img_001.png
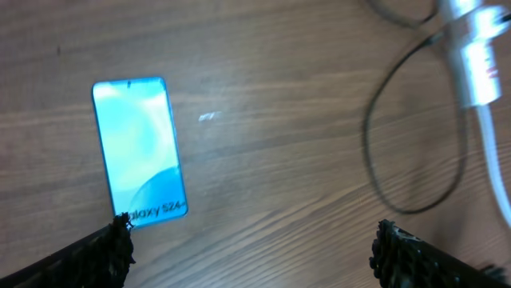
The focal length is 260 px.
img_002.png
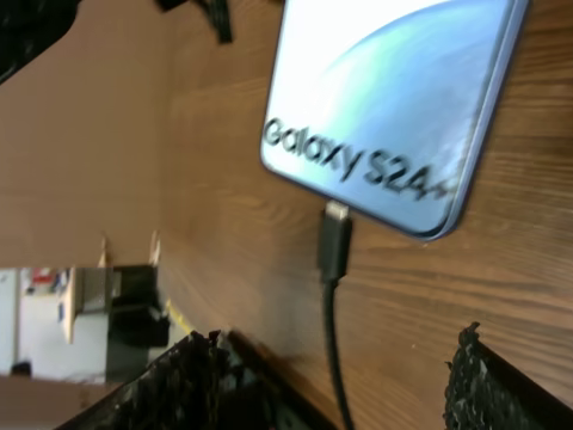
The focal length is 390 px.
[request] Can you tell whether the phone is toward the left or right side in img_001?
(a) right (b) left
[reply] b
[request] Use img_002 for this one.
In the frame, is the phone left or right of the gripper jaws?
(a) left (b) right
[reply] b
